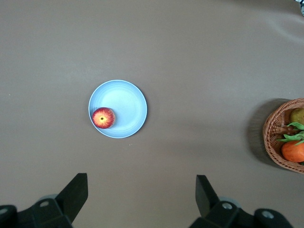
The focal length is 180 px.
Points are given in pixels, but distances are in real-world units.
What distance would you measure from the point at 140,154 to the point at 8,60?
55.6cm

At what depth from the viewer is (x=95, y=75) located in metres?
0.63

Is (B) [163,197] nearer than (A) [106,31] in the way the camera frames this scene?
No

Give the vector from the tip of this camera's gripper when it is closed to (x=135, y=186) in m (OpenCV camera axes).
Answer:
(-0.056, 0.197, 0.512)

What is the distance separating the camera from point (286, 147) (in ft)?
2.03

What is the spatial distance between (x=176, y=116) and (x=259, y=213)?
0.56 metres

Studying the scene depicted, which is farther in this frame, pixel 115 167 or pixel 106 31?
pixel 115 167

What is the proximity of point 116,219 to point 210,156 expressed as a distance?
42.7 cm

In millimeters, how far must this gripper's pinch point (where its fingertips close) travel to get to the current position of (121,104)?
496

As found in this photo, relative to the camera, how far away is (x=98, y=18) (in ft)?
2.02

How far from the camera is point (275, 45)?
637 millimetres

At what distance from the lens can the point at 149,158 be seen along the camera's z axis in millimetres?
667

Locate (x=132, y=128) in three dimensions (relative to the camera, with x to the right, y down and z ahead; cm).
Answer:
(-7.4, 4.3, 64.2)

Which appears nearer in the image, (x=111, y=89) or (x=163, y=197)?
(x=111, y=89)

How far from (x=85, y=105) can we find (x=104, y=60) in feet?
0.56

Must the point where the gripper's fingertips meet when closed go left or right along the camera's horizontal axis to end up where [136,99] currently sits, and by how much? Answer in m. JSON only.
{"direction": "left", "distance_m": 0.048}

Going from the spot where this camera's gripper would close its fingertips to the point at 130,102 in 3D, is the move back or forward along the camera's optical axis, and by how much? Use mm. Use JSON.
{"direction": "forward", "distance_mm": 474}

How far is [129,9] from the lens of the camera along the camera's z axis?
614 mm

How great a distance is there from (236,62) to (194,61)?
148 millimetres

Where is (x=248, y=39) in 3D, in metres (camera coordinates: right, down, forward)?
(0.328, -0.265, 0.633)

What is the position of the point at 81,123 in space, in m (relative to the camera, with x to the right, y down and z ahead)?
(-0.256, 0.027, 0.649)

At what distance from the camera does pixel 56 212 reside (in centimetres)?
9.5

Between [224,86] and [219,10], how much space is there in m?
0.26

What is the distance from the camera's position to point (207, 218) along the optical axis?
0.09 metres

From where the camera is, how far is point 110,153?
66.3 centimetres
